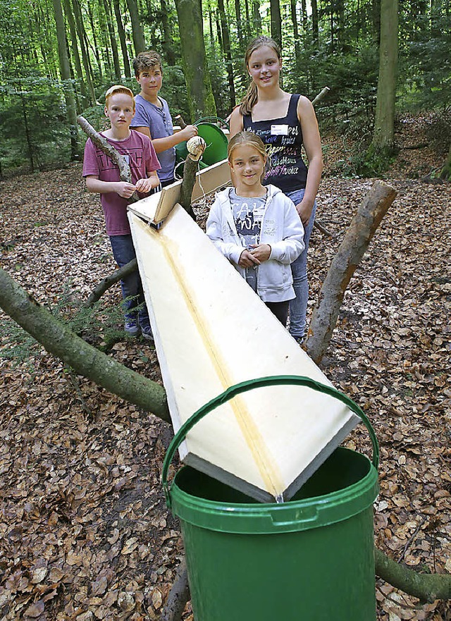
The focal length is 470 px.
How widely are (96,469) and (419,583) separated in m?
2.17

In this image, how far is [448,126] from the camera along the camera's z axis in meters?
9.66

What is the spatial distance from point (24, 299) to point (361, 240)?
1120 mm

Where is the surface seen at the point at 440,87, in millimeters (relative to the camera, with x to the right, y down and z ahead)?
(3896, -4043, 8430)

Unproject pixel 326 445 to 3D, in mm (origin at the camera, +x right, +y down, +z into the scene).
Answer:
(245, 326, 1130)

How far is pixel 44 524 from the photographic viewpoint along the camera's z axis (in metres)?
2.79

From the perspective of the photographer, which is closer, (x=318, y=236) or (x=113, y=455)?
(x=113, y=455)

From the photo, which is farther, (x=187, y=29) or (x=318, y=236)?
(x=187, y=29)

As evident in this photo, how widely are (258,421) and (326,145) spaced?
1139cm

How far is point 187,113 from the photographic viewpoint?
12.9 meters

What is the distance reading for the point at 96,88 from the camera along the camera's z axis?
18.6 metres

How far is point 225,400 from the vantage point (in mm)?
972

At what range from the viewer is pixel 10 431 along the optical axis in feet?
11.7

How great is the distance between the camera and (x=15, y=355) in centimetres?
332

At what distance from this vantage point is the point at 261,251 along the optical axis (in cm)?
237

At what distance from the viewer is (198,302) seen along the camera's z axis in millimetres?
2293

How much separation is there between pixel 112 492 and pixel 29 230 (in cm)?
662

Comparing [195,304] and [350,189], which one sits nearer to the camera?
[195,304]

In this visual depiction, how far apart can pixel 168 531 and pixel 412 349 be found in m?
2.42

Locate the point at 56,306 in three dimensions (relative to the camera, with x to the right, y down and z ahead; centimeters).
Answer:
(-132, -3, 363)

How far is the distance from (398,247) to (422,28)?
7.39 m

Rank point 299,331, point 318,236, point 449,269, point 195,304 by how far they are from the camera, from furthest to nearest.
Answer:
1. point 318,236
2. point 449,269
3. point 299,331
4. point 195,304

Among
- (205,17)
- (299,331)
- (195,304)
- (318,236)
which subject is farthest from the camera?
(205,17)
